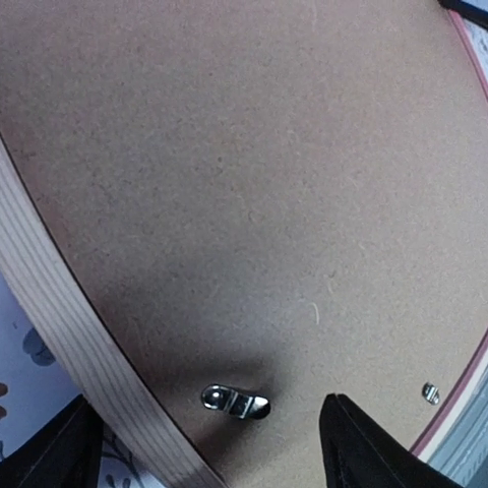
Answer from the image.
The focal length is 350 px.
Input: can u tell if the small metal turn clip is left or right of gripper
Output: Right
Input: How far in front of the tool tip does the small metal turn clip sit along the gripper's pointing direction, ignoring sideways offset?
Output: Around 0.8 centimeters
